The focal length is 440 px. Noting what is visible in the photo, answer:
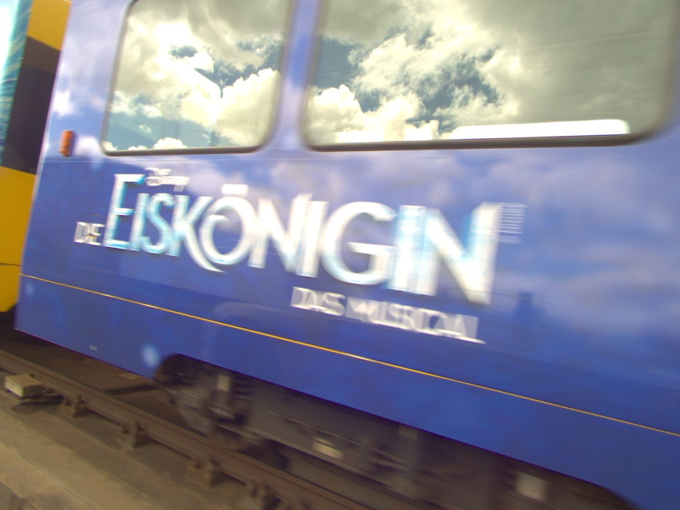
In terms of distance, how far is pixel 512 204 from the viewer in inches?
67.1

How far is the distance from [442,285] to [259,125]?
1.30 m

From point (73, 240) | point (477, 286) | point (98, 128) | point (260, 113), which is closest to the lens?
point (477, 286)

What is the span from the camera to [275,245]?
2.20 metres

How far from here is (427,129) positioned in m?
1.90

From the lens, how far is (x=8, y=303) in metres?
3.39

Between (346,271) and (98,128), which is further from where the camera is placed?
(98,128)

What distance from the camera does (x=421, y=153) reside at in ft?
6.36

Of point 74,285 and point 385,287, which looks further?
point 74,285

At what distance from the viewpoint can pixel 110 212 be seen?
2.87m

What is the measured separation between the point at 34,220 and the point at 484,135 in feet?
10.7

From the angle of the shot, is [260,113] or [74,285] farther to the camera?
[74,285]

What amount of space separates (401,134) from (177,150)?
1.39 meters

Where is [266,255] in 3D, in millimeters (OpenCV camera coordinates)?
(-381, 0, 2255)

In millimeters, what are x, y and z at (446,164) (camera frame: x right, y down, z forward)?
(448, -371, 1902)

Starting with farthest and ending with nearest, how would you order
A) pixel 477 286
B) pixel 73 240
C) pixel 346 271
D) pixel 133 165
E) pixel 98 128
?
1. pixel 98 128
2. pixel 73 240
3. pixel 133 165
4. pixel 346 271
5. pixel 477 286

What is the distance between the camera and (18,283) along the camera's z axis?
3319mm

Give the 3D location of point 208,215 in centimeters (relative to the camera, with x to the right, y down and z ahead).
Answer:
(-75, -21, 248)

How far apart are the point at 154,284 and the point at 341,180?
1.30 metres

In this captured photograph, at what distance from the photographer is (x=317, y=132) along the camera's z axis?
223 centimetres

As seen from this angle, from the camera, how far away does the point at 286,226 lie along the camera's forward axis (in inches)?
87.4

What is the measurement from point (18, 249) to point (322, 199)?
2725 mm

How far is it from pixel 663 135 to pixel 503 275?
673 mm
